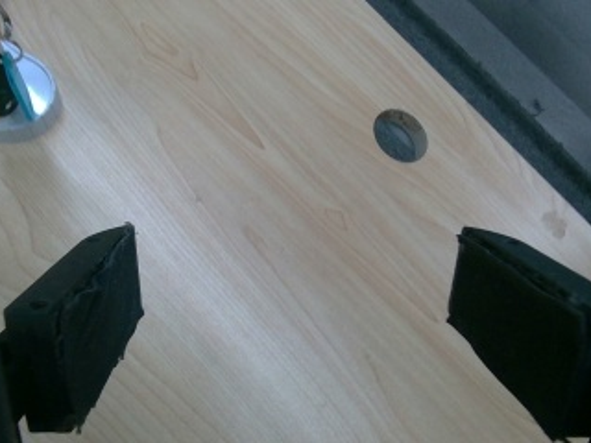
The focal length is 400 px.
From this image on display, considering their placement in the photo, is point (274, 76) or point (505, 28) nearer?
point (274, 76)

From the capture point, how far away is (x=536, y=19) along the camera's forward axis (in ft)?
4.61

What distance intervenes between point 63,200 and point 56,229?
0.02m

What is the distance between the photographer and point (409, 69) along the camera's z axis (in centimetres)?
36.6

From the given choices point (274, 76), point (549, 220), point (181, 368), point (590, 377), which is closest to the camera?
point (590, 377)

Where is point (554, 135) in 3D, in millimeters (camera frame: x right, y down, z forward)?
(812, -271, 1332)

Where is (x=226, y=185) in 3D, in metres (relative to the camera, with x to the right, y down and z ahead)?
(-0.048, -0.025, 0.273)

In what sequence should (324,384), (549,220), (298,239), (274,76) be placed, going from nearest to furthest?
(324,384)
(298,239)
(274,76)
(549,220)

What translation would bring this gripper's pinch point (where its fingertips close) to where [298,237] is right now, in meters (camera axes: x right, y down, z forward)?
(0.003, 0.004, 0.167)

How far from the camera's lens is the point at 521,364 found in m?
0.08

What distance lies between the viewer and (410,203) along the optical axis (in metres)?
0.32

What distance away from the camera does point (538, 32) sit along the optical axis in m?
1.40

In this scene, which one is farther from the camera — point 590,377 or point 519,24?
point 519,24

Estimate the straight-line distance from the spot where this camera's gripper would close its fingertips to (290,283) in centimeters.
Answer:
15.8

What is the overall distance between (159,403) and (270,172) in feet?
0.54

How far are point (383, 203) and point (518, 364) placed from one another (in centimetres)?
23.7

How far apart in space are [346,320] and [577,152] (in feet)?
4.56

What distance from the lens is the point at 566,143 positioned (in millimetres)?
1337

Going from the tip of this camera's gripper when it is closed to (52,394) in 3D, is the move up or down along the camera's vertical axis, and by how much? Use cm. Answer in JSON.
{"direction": "down", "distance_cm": 2.2}

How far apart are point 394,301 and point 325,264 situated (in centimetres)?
5.6

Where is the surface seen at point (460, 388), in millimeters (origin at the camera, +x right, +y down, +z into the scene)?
(114, 116, 287)

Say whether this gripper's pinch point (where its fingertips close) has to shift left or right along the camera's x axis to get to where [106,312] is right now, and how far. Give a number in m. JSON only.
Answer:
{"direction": "left", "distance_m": 0.036}

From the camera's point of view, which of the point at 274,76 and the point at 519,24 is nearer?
the point at 274,76

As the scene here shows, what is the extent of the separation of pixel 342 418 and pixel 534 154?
1.29m

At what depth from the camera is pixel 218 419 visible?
0.745 feet

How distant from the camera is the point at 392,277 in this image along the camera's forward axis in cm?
29.5

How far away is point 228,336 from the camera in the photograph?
0.797ft
